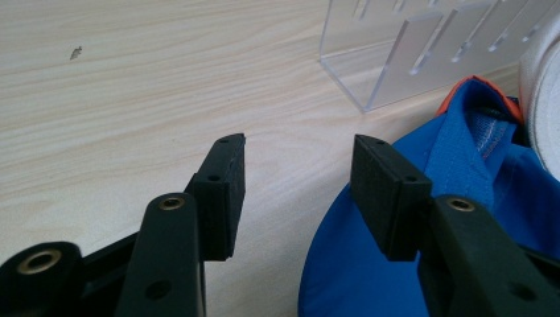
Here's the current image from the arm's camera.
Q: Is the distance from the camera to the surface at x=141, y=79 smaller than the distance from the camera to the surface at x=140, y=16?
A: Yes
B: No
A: A
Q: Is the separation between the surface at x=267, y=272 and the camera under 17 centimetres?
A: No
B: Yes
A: B
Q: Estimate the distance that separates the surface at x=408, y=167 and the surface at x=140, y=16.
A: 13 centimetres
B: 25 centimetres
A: B
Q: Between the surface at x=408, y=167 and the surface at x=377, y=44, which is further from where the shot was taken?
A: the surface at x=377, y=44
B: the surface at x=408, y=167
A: A
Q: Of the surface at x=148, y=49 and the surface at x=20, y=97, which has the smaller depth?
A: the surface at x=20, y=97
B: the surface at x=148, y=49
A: A
